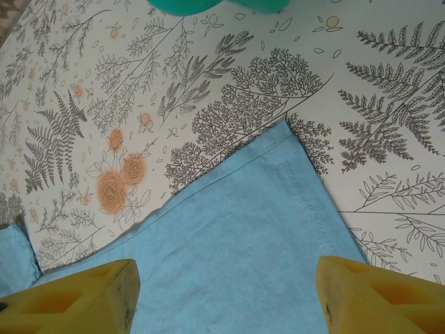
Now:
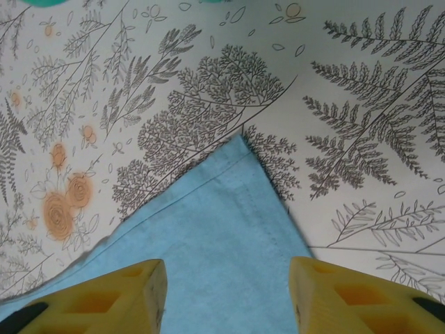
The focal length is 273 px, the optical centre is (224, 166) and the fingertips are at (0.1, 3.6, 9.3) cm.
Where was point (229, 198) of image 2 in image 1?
[273, 172]
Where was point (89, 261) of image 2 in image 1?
[141, 230]
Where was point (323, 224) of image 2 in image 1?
[352, 192]
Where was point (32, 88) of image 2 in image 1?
[94, 82]
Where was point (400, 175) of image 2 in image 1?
[416, 152]
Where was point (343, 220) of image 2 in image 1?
[369, 189]
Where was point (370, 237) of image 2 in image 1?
[390, 202]
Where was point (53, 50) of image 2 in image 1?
[117, 49]
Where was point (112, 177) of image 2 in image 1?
[166, 157]
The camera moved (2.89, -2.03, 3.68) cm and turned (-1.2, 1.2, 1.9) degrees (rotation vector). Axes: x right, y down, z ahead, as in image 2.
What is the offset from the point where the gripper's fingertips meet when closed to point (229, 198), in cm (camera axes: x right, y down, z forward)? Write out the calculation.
Same point in image 1: (273, 172)
Lens distortion: small
Corrected for the turn = (273, 172) rotated by (1.2, -1.2, -1.9) degrees = (267, 165)
Disparity in x = 267 - 229 = 38 px
Pixels from centre = 267 - 224 = 43 px
Depth = (focal length * move right - pixels from centre * move ahead) / disparity = (273 * 2.89 - 43 * 3.68) / 38 = (788.97 - 158.24) / 38 = 630.73 / 38 = 16.6 cm
Right of the camera = (x - centre x) * depth / focal length = (229 - 224) * 16.6 / 273 = 0.3 cm
Down from the camera = (y - centre y) * depth / focal length = (198 - 166) * 16.6 / 273 = 1.9 cm
Offset = (right, down, depth) - fingertips = (0.3, 1.9, 16.6) - (0.1, 3.6, 9.3) = (0.2, -1.7, 7.3) cm
Between the fingers? no
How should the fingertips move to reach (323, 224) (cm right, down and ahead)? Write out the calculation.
Same point in image 1: (352, 192)
Lens distortion: small
Corrected for the turn = (352, 192) rotated by (1.2, -1.2, -1.9) degrees = (346, 182)
Disparity in y = 182 - 224 = -42 px
Pixels from centre = 182 - 166 = 16 px
Depth = (focal length * move down - pixels from centre * move ahead) / disparity = (273 * (-2.03) - 16 * 3.68) / (-42) = (-554.19 - 58.88) / (-42) = -613.07 / (-42) = 14.6 cm
Right of the camera = (x - centre x) * depth / focal length = (323 - 224) * 14.6 / 273 = 5.3 cm
Down from the camera = (y - centre y) * depth / focal length = (224 - 166) * 14.6 / 273 = 3.1 cm
Offset = (right, down, depth) - fingertips = (5.3, 3.1, 14.6) - (0.1, 3.6, 9.3) = (5.2, -0.5, 5.3) cm
Between the fingers? no
